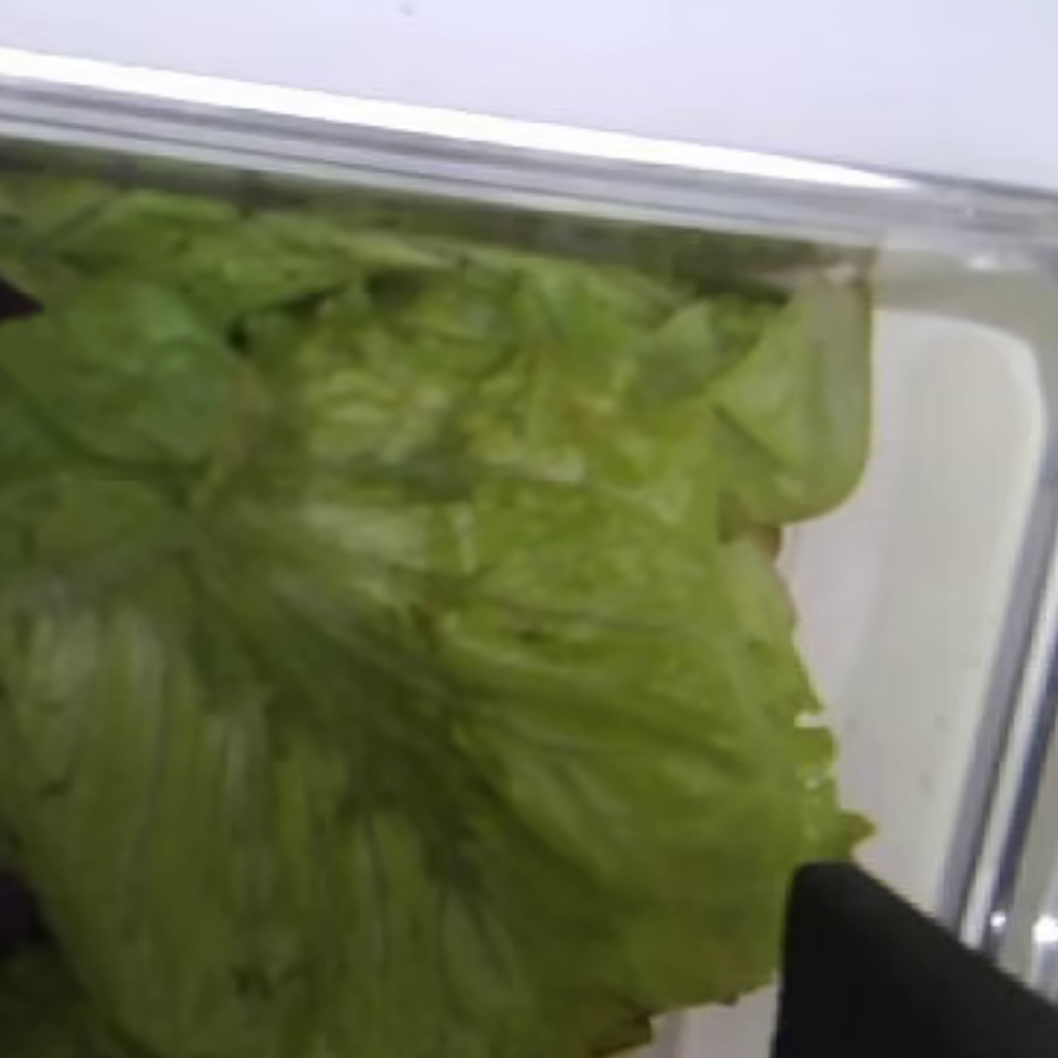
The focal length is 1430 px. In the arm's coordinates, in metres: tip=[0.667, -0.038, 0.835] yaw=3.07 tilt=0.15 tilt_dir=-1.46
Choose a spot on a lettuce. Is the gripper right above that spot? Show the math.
Lettuce: at (361, 672)
Spot straight below the gripper: (337, 832)
Gap right in the image ~ 0.003 m
Gap up in the image ~ 0.018 m
Image right, in the arm's axes = (cos(yaw), sin(yaw)) = (cos(3.07), sin(3.07)) = (-0.997, 0.072)
Image up, in the arm's axes = (-sin(yaw), cos(yaw)) = (-0.072, -0.997)
Move = gap right * image right + gap up * image up = 0.003 * (-0.997, 0.072) + 0.018 * (-0.072, -0.997) = (-0.004, -0.018) m
Goal = tip + move = (0.667, -0.038) + (-0.004, -0.018) = (0.663, -0.056) m
Distance to move = sqrt((-0.004)**2 + (-0.018)**2) = 0.018 m
Lined up (within 0.02 m)? 0.018 < 0.02, so yes
